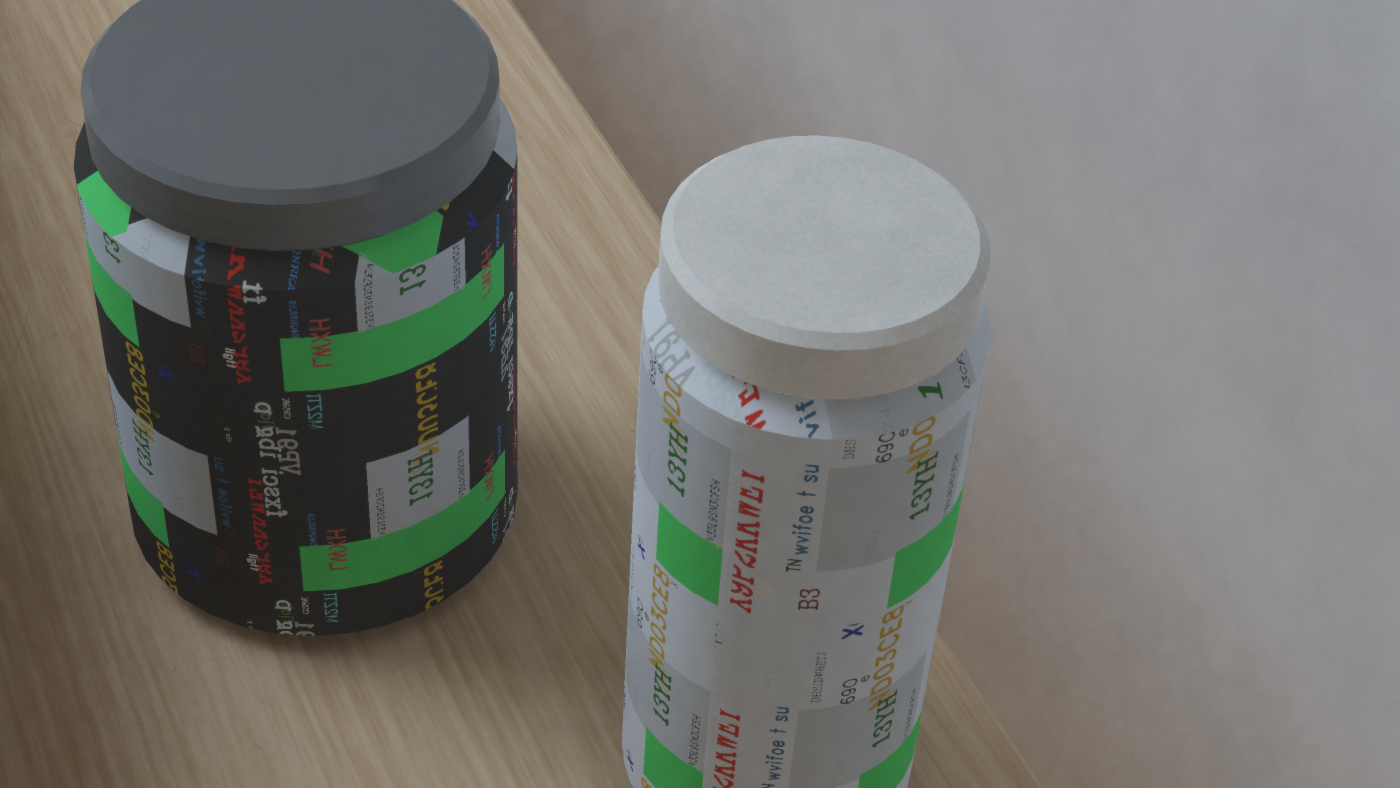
Tell me the distance from the camera to the spot at x=928, y=602. -> 444 mm.
Estimate the extra distance from the camera to the spot at x=516, y=763 compared with the spot at x=741, y=518. -> By about 89 mm.
what depth is the spot at x=427, y=442 at -> Its depth is about 490 mm.
Looking at this photo, what's the depth of the jar near x=306, y=300? -> Around 451 mm.
The spot at x=930, y=280 to the spot at x=679, y=566, how far? -> About 75 mm, straight-line.
i need the depth for the spot at x=273, y=438 -> Its depth is about 475 mm.
